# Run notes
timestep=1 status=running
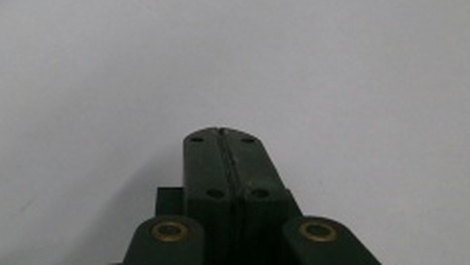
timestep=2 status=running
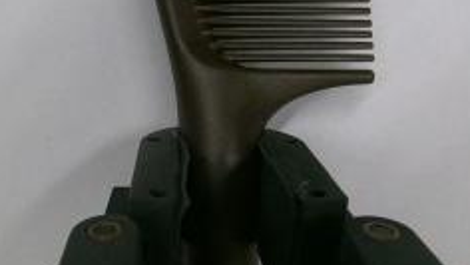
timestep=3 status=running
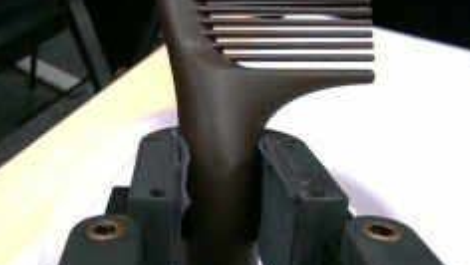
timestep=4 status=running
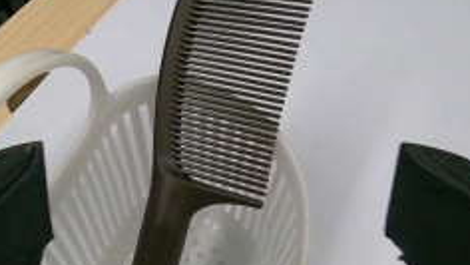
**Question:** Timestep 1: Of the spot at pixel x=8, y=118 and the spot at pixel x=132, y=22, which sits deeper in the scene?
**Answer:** The spot at pixel x=132, y=22

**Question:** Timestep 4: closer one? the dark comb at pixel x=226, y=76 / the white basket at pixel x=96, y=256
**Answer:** The dark comb

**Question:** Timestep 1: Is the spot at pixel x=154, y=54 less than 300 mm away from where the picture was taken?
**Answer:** Yes

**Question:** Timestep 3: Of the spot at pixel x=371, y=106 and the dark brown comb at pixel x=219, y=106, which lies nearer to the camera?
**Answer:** The dark brown comb at pixel x=219, y=106

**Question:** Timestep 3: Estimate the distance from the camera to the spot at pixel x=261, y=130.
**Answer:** About 103 mm

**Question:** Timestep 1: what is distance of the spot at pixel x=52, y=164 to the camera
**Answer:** About 114 mm

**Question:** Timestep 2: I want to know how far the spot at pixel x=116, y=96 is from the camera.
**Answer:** About 109 mm

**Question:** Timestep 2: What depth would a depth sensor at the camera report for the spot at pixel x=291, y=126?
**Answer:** About 114 mm

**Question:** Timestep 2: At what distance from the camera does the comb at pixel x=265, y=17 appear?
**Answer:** About 93 mm

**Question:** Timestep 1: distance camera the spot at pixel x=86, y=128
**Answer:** About 120 mm

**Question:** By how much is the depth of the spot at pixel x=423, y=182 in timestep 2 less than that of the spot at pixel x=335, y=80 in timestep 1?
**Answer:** 27 mm

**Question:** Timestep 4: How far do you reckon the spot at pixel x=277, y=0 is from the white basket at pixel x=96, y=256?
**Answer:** About 151 mm

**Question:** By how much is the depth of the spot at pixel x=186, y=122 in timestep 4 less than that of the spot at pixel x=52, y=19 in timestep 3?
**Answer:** 893 mm

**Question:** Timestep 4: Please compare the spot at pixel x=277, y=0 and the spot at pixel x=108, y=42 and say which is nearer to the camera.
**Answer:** The spot at pixel x=277, y=0

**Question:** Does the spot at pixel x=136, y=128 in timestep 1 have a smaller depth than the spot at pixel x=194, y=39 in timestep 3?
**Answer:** No

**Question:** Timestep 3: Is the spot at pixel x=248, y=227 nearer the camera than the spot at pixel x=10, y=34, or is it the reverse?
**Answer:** The spot at pixel x=248, y=227

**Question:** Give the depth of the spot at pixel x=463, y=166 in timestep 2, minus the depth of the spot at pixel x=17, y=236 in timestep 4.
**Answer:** 41 mm

